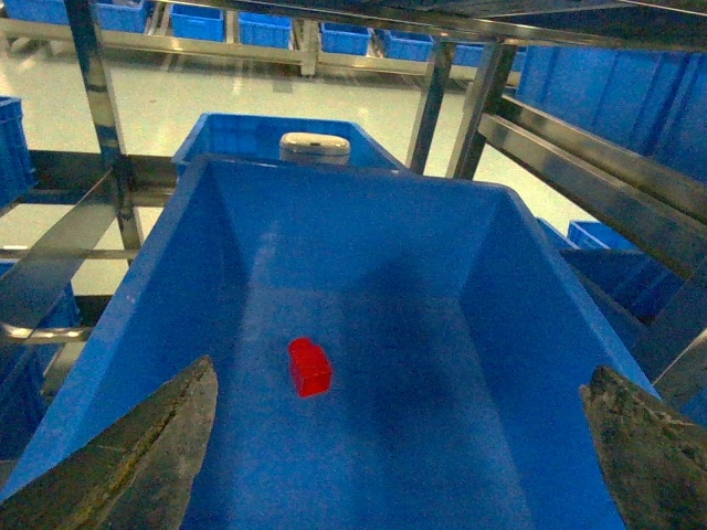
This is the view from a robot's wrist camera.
- The red block at (310, 368) vs the surface at (161, 475): is the first one farther from the camera?
A. Yes
B. No
- A
- Please estimate how far the red block at (310, 368) lies from the surface at (42, 451).
A. 12.1 cm
B. 26.2 cm
C. 56.8 cm
- B
- How much distance separates the camera from the surface at (104, 473)?
A. 6.5 cm
B. 14.1 cm
C. 9.5 cm
- A
- Find the depth of the surface at (244, 293).
A. 55.8 cm
B. 36.0 cm
C. 23.2 cm
- A
- what is distance of the surface at (106, 457) to the camera
A. 3.2 cm
B. 6.8 cm
- B
- I'm wondering how far the surface at (161, 475) is from the surface at (102, 394).
A. 12.2 cm
B. 19.3 cm
- B
- From the camera, how far is the surface at (625, 479)?
A. 8.5 cm
B. 39.9 cm
C. 18.4 cm
- A
